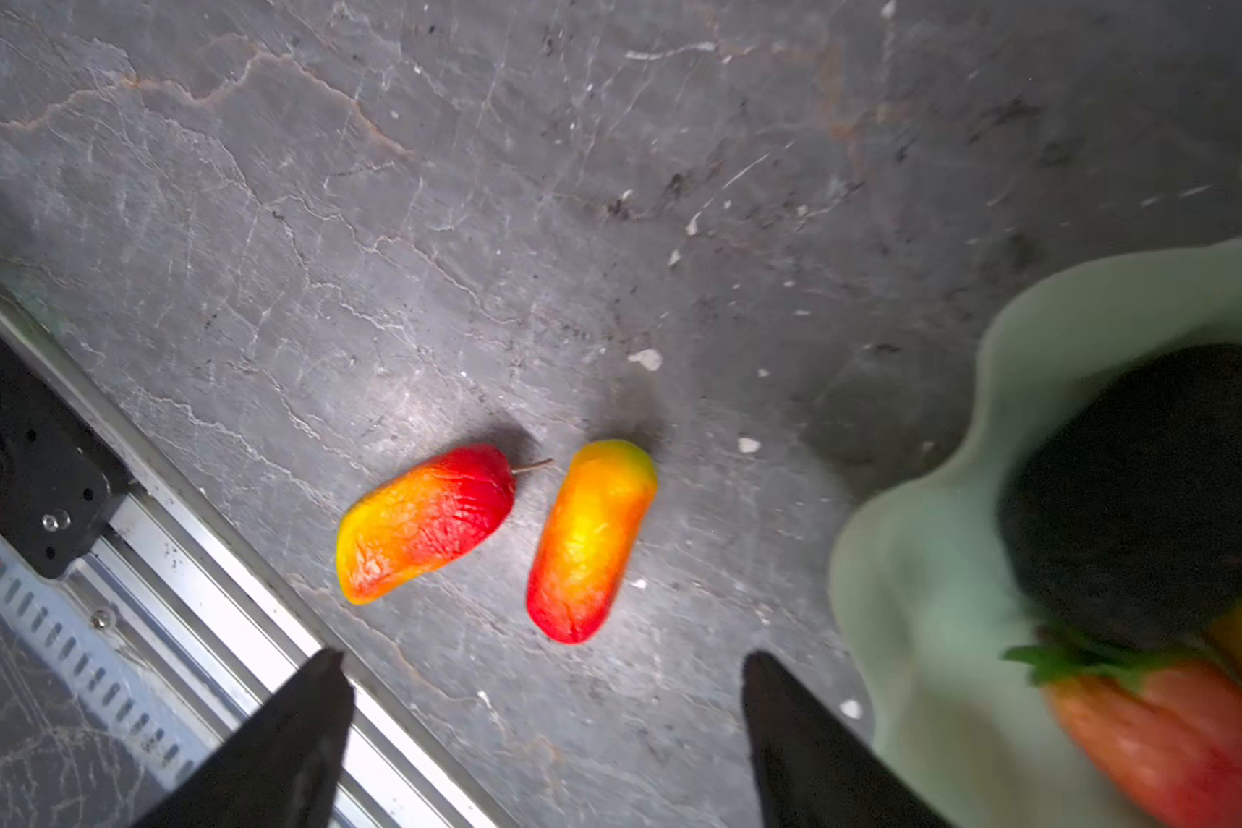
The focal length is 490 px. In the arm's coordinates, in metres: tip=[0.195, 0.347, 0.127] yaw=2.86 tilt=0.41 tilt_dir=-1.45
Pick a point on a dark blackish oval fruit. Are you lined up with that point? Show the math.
Dark blackish oval fruit: at (1123, 479)
Going straight down, the gripper lands at: (589, 519)
Offset right in the image ≈ 0.164 m
Offset up in the image ≈ 0.019 m
Image right, in the arm's axes = (cos(yaw), sin(yaw)) = (cos(2.86), sin(2.86)) = (-0.961, 0.278)
Image up, in the arm's axes = (-sin(yaw), cos(yaw)) = (-0.278, -0.961)
Move = offset right × image right + offset up × image up = 0.164 × (-0.961, 0.278) + 0.019 × (-0.278, -0.961) = (-0.163, 0.027) m
Goal = tip + move = (0.195, 0.347) + (-0.163, 0.027) = (0.032, 0.374) m
Length of the move = √((-0.163)² + 0.027²) = 0.165 m
Lined up (within 0.02 m)? 0.165 ≥ 0.02, so no
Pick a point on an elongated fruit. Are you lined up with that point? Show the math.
Elongated fruit: at (607, 494)
Going straight down, the gripper lands at: (589, 519)
Offset right in the image ≈ 0.007 m
Offset up in the image ≈ 0.008 m
Image right, in the arm's axes = (cos(yaw), sin(yaw)) = (cos(2.86), sin(2.86)) = (-0.961, 0.278)
Image up, in the arm's axes = (-sin(yaw), cos(yaw)) = (-0.278, -0.961)
Move = offset right × image right + offset up × image up = 0.007 × (-0.961, 0.278) + 0.008 × (-0.278, -0.961) = (-0.009, -0.006) m
Goal = tip + move = (0.195, 0.347) + (-0.009, -0.006) = (0.186, 0.341) m
Length of the move = √((-0.009)² + (-0.006)²) = 0.011 m
Lined up (within 0.02 m)? 0.011 < 0.02, so yes
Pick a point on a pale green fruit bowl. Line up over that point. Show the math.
Pale green fruit bowl: at (930, 606)
Going straight down, the gripper lands at: (589, 519)
Offset right in the image ≈ 0.126 m
Offset up in the image ≈ -0.033 m
Image right, in the arm's axes = (cos(yaw), sin(yaw)) = (cos(2.86), sin(2.86)) = (-0.961, 0.278)
Image up, in the arm's axes = (-sin(yaw), cos(yaw)) = (-0.278, -0.961)
Move = offset right × image right + offset up × image up = 0.126 × (-0.961, 0.278) + (-0.033) × (-0.278, -0.961) = (-0.112, 0.067) m
Goal = tip + move = (0.195, 0.347) + (-0.112, 0.067) = (0.083, 0.414) m
Length of the move = √((-0.112)² + 0.067²) = 0.131 m
Lined up before the move (within 0.02 m)? 0.131 ≥ 0.02, so no
